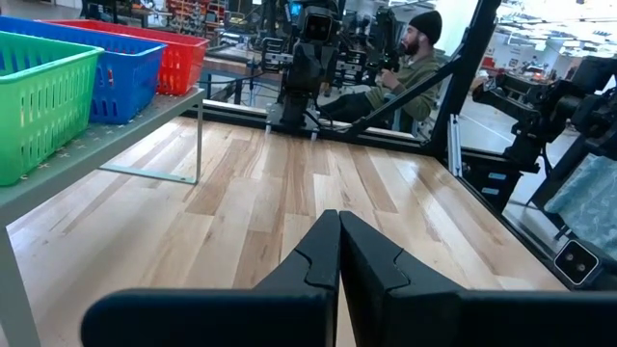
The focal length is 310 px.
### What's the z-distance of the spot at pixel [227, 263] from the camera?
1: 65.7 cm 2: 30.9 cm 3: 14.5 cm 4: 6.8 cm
2: 30.9 cm

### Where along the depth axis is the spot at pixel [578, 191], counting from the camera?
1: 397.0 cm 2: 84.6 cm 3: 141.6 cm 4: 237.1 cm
4: 237.1 cm

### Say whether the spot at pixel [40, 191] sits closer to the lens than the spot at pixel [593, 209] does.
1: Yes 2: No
1: Yes

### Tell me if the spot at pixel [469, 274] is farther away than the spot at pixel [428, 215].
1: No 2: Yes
1: No

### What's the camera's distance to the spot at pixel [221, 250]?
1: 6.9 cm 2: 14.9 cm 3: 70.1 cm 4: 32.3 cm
4: 32.3 cm

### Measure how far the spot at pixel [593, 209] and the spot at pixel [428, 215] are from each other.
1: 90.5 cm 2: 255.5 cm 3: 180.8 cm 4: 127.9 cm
2: 255.5 cm

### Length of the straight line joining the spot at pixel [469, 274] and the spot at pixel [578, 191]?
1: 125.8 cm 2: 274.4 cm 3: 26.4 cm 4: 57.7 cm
2: 274.4 cm

